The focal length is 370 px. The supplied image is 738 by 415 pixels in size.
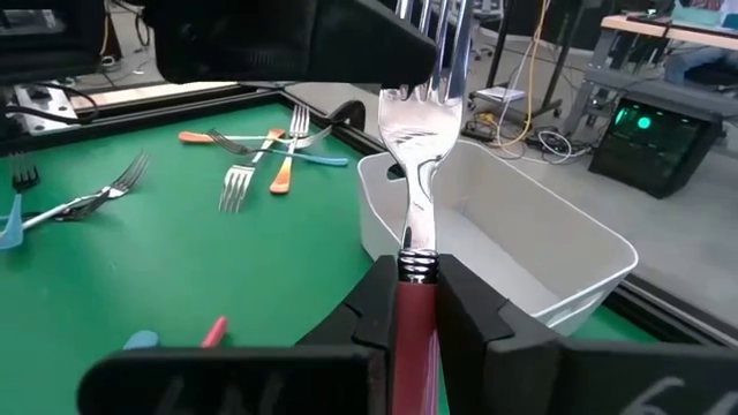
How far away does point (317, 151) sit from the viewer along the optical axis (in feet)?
1.700

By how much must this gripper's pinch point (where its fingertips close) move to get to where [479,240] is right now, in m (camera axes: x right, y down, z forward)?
(0.098, 0.013, 0.275)

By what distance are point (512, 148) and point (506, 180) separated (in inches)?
97.05

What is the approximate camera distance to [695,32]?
1.761 metres

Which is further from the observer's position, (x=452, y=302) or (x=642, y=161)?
(x=642, y=161)

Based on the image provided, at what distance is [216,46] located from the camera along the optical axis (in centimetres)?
11.9

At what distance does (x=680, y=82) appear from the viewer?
2.189 meters

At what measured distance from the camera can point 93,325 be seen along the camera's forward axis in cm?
26.8

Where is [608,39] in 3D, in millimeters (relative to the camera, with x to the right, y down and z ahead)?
(1460, -1057, 2309)

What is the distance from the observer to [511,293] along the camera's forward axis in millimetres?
330

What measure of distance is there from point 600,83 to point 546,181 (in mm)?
732

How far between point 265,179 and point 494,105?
3.000 meters

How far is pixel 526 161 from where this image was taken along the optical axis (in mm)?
2476

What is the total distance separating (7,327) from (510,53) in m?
4.019

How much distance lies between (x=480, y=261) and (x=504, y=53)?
3.787 meters

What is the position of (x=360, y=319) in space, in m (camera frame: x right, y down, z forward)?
(-0.002, 0.020, 0.068)

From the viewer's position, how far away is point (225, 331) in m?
0.275

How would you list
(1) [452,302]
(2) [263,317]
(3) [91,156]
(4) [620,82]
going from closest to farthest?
(1) [452,302] → (2) [263,317] → (3) [91,156] → (4) [620,82]

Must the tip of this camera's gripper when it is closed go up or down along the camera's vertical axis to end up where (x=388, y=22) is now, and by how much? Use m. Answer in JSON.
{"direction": "up", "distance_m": 0.075}

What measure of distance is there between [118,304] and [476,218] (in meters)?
0.334

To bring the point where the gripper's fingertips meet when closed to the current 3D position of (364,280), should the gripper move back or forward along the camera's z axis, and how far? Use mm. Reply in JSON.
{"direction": "back", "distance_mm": 22}

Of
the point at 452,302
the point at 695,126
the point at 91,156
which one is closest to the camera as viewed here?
the point at 452,302

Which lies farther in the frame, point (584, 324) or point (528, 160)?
point (528, 160)

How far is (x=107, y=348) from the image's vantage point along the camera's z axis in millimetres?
254

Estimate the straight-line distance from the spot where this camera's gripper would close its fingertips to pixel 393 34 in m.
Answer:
0.073

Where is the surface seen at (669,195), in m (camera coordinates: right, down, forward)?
(1.801, -0.087, 2.260)

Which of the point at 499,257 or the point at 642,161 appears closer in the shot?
the point at 499,257
